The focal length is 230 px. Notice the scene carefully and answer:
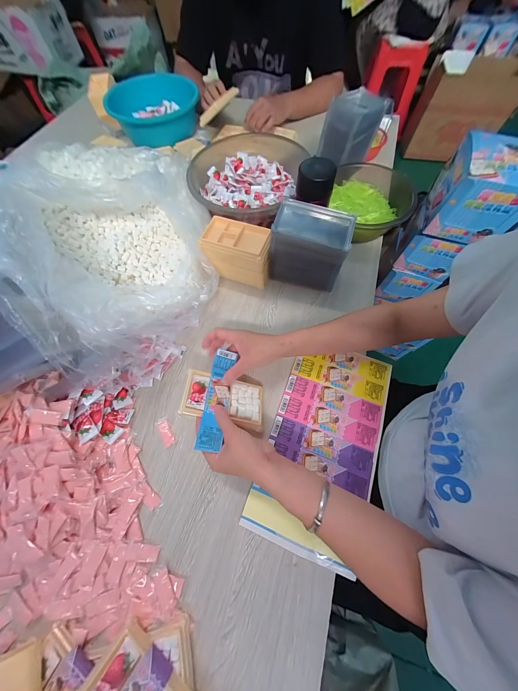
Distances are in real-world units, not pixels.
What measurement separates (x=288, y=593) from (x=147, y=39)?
6.979ft

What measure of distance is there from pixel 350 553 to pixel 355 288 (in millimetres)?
487

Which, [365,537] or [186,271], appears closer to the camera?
[365,537]

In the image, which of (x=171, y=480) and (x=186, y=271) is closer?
(x=171, y=480)

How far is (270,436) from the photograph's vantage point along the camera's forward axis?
0.387 meters

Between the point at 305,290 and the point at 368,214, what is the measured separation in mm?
260

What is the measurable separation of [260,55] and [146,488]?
147.0 centimetres

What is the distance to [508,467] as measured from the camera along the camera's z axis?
0.182 m

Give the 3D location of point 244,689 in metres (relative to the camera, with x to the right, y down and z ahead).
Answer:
(-0.018, 0.427, 0.280)

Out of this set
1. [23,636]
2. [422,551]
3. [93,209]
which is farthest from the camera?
[93,209]

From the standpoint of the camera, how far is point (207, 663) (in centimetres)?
28.7

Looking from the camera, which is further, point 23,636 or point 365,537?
point 23,636

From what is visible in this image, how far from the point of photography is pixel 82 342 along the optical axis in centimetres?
34.9

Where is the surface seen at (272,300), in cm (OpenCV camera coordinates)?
(3.1, -10.0, 50.1)

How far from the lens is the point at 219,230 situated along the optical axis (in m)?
0.465

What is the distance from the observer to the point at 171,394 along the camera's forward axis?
0.429 metres

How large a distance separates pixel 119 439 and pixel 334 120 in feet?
2.714

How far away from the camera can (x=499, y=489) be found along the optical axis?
0.595 feet

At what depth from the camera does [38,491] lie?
1.068 ft

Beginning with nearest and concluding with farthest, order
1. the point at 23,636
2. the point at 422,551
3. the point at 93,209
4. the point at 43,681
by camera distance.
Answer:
the point at 422,551 < the point at 43,681 < the point at 23,636 < the point at 93,209

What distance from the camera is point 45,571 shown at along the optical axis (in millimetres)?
318

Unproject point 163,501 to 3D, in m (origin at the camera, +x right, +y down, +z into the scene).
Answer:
(-0.151, 0.248, 0.358)

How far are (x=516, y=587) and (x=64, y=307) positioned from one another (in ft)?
1.791
